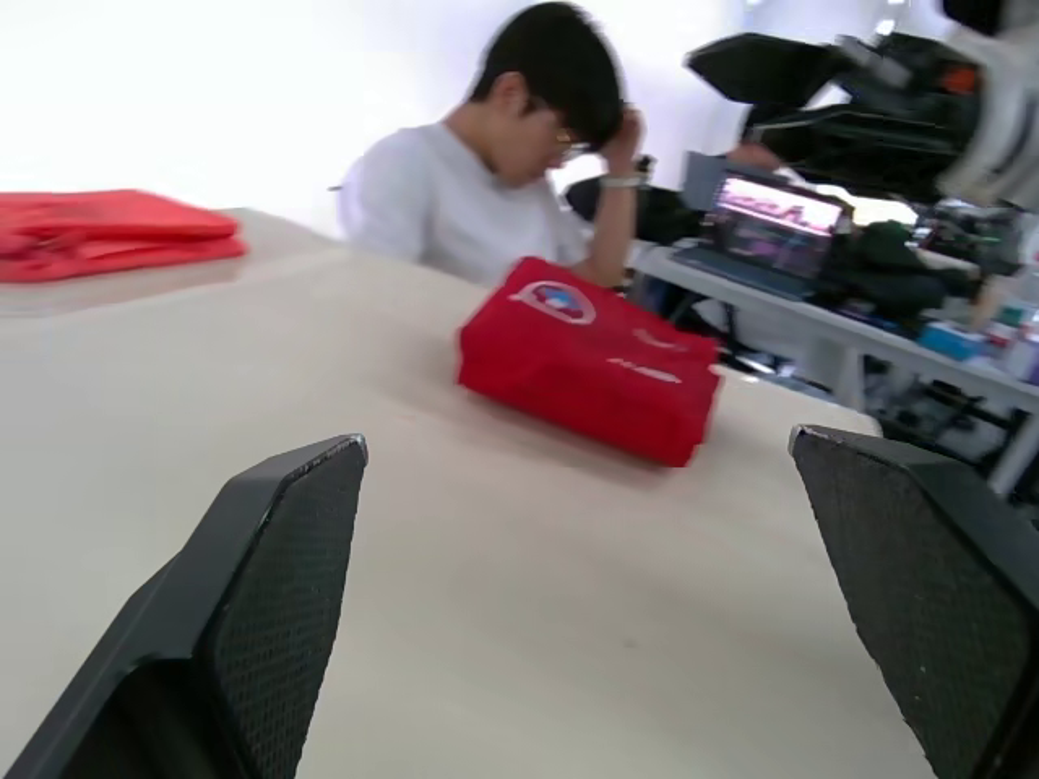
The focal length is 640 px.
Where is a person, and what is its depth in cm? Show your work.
Pixel: (486, 180)
Edge pixels: (394, 132), (634, 154)
Size in pixels = √((634 - 394)² + (154 - 132)²) = 241 px
Real size ≈ 37.0 cm
Depth = focal length · real size / size in pixels = 640 · 37.0 / 241 = 98.3 cm
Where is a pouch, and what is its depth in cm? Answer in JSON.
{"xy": [588, 356], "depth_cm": 41.8}
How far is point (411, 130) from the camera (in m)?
0.952
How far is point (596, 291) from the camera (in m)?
0.499
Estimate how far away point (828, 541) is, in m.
0.095
